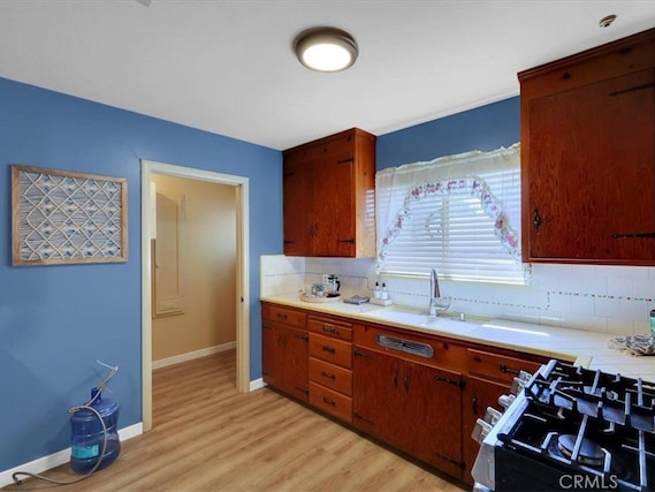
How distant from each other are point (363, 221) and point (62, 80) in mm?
2388

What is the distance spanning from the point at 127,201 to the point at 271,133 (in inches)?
53.0

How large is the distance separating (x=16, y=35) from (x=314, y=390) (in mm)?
2991

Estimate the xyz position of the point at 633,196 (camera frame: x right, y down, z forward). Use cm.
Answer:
(151, -24, 163)

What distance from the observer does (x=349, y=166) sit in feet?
9.77

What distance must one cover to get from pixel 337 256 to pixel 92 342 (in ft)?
6.73

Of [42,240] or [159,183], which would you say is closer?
[42,240]

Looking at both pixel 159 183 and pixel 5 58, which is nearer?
pixel 5 58

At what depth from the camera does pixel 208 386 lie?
3388 mm

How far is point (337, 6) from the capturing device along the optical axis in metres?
1.41

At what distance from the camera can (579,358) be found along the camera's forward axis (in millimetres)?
1527

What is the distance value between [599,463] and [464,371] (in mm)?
1204

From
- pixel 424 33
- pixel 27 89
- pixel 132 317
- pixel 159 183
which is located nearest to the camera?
pixel 424 33

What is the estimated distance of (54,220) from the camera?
2.15 m

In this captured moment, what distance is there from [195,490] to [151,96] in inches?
101

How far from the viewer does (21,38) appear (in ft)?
5.22

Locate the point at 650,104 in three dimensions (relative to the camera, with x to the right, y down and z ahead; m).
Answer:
(1.55, -0.68, 1.58)

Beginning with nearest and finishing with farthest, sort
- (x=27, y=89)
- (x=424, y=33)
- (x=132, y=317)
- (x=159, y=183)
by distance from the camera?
(x=424, y=33), (x=27, y=89), (x=132, y=317), (x=159, y=183)

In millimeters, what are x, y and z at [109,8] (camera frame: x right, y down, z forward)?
(-947, -1032, 1396)

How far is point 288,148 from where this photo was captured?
138 inches

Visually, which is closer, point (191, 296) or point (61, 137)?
point (61, 137)

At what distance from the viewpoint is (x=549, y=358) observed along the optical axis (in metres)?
1.66

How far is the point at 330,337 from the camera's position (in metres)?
2.72
